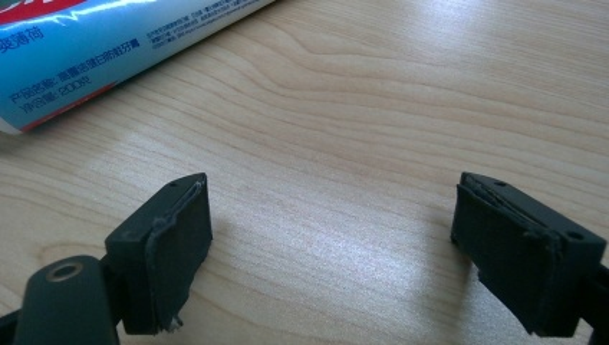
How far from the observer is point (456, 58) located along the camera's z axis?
14.3cm

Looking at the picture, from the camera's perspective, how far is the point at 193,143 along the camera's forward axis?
12.2cm

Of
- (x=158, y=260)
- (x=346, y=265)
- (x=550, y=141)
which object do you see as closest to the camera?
(x=158, y=260)

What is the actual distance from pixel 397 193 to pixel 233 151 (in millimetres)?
63

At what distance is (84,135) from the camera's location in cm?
12.4

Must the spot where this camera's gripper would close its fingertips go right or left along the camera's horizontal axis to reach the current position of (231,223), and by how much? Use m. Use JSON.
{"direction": "left", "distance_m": 0.033}

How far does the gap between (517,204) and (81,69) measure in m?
0.143

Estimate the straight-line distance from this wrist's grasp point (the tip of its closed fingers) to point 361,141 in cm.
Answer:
2.5

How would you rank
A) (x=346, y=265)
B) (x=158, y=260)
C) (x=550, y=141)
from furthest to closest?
1. (x=550, y=141)
2. (x=346, y=265)
3. (x=158, y=260)

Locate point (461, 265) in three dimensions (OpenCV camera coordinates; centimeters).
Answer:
(5.1, 3.0, 9.9)

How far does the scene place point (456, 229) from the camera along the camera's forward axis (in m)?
0.098

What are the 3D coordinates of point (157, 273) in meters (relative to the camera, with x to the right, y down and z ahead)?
(-0.029, 0.020, 0.061)

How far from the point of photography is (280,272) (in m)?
0.099

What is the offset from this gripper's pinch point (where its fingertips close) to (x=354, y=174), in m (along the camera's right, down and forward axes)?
(0.010, -0.006, 0.003)

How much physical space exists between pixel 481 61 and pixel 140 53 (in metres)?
0.148

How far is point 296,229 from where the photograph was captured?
0.105 m

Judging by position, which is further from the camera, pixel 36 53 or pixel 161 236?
pixel 36 53

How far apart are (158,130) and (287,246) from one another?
71 mm

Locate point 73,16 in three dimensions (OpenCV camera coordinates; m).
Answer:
(-0.081, -0.055, 0.109)

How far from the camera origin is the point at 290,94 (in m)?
0.134

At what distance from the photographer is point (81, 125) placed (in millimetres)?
127

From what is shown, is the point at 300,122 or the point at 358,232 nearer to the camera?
the point at 358,232

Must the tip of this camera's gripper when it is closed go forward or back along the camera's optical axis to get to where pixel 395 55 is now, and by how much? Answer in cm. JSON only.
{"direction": "forward", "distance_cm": 3.2}

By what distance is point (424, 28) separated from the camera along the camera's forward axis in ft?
0.501

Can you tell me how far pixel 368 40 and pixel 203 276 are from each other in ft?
0.410

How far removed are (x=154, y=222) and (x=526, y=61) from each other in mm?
165
